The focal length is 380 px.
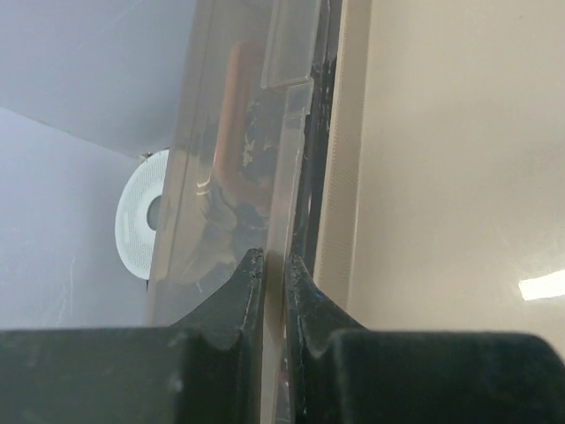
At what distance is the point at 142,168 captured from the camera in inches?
23.83

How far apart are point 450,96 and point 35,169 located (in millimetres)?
584

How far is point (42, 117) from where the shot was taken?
584 millimetres

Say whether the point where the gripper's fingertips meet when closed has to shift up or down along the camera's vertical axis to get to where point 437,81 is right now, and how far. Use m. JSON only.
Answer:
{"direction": "up", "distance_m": 0.100}

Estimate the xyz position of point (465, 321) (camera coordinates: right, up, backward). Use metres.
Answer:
(0.100, -0.060, -0.208)

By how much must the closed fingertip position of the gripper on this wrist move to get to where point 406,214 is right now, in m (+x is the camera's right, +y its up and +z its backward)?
(0.078, 0.018, -0.083)

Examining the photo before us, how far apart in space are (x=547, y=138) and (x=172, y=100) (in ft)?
1.705

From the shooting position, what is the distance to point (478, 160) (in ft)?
0.718

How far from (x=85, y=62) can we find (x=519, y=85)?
1.630 ft

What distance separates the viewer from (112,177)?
0.687 metres

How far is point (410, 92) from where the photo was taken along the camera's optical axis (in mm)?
245

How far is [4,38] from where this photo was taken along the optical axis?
1.450ft

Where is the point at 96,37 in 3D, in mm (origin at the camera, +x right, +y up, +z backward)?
(-227, 213, -462)

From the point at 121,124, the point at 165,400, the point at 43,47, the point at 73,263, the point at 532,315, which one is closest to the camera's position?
the point at 165,400

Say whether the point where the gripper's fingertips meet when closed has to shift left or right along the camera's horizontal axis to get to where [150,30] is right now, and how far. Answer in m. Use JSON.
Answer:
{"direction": "left", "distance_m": 0.159}

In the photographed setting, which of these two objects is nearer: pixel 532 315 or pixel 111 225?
pixel 532 315

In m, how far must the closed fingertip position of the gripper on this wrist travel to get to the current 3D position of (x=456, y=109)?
0.157

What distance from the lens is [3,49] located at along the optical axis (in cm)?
45.7

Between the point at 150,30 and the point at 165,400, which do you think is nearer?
the point at 165,400

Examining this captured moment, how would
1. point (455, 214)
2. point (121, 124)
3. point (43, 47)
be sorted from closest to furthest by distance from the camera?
point (455, 214)
point (43, 47)
point (121, 124)

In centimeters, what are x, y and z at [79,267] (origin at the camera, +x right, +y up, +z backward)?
(-31.1, -8.5, -58.1)

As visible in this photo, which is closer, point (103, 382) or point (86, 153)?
point (103, 382)

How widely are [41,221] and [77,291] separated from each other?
0.115 meters

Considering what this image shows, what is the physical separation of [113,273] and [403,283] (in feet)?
1.756

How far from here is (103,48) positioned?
1.572 feet

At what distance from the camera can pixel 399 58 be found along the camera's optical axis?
0.831 feet

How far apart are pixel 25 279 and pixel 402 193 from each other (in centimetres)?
51.3
